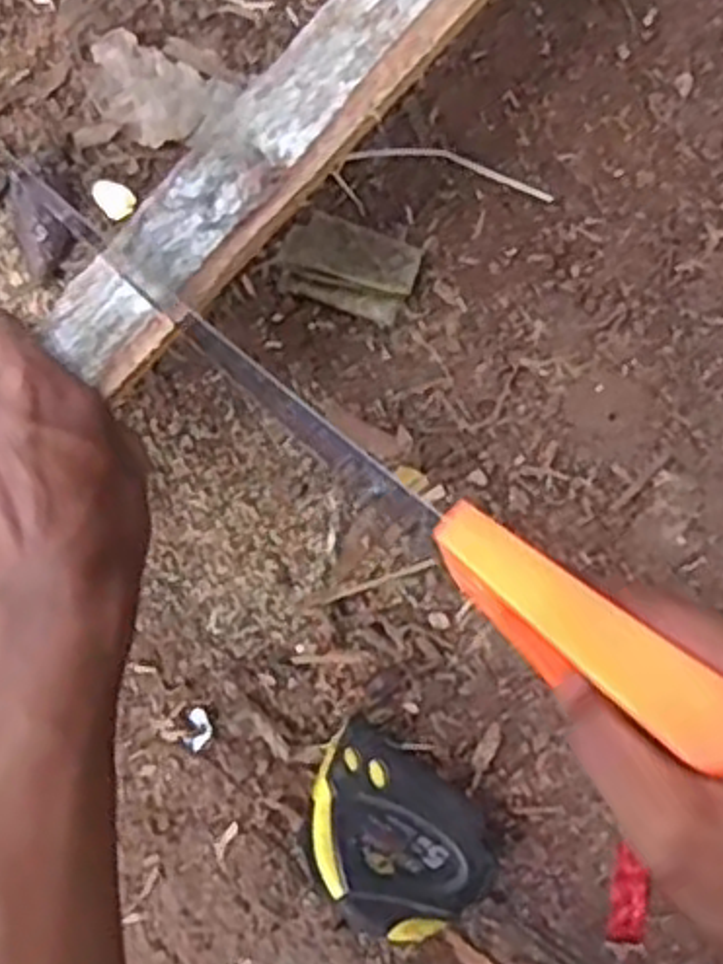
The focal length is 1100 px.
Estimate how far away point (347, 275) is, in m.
0.491
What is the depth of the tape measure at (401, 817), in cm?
45.0
